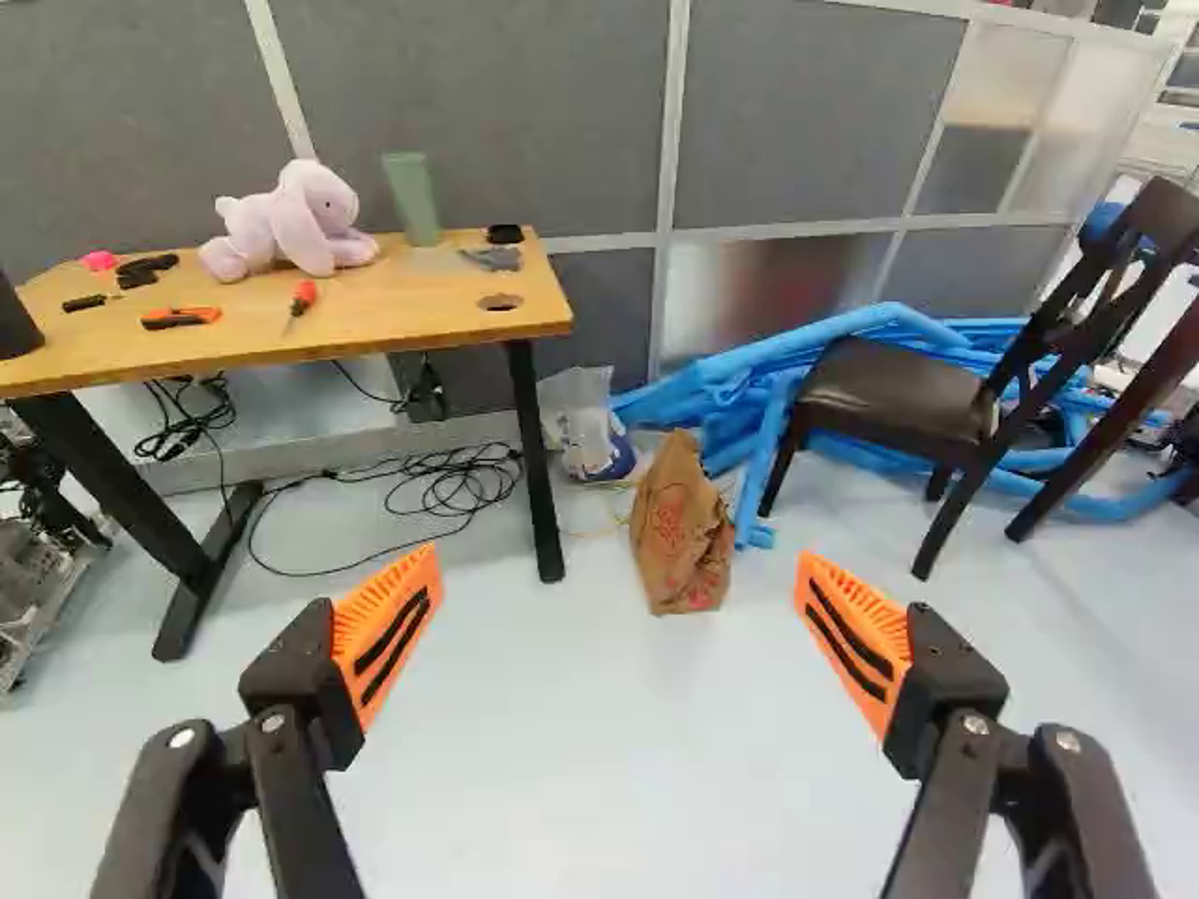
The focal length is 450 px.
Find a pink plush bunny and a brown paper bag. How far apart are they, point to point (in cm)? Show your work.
Pink plush bunny: at (296, 223), depth ≈ 78.6 cm
Brown paper bag: at (680, 529), depth ≈ 107.0 cm
Offset in the image plane ≈ 92.8 cm
Depth offset = 107.0 − 78.6 = 28.4 cm
Straight-line distance = √(offset in the image plane² + depth offset²) = √(92.8² + 28.4²) = 97.0 cm
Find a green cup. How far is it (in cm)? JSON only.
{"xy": [405, 169], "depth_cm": 90.4}
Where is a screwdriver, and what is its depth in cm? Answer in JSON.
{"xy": [306, 291], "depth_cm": 74.2}
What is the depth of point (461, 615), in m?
1.091
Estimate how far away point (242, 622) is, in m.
1.063
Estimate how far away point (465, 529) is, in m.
1.294
